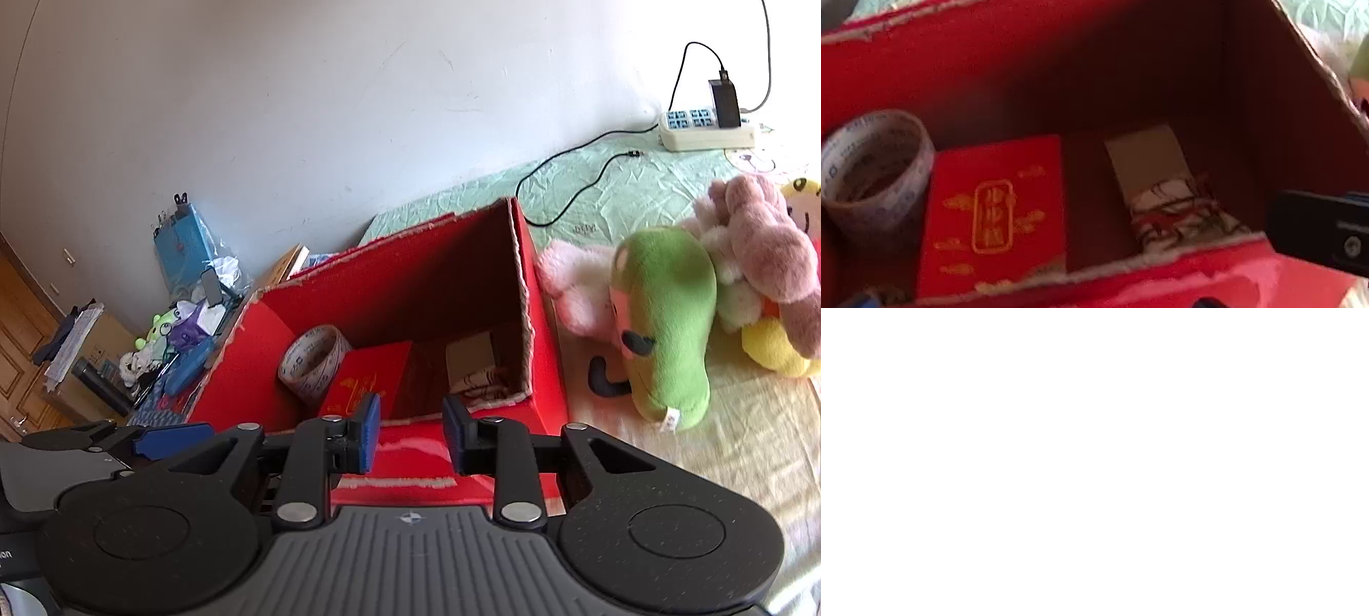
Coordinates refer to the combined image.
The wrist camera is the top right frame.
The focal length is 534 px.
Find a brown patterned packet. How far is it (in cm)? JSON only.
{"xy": [1168, 185], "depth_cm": 31.0}
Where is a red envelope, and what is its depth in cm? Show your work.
Pixel: (1000, 214)
Opposite edges: (924, 222), (1065, 210)
Size in the image = sqrt((1065 - 924)^2 + (222 - 210)^2) = 142 px
True size ≈ 8.1 cm
Distance from the camera = focal length * true size / size in the image = 534 * 8.1 / 142 = 30.5 cm
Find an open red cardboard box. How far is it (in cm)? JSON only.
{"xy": [953, 70], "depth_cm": 33.4}
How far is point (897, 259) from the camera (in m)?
0.340
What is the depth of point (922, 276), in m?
0.279
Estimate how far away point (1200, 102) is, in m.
0.379
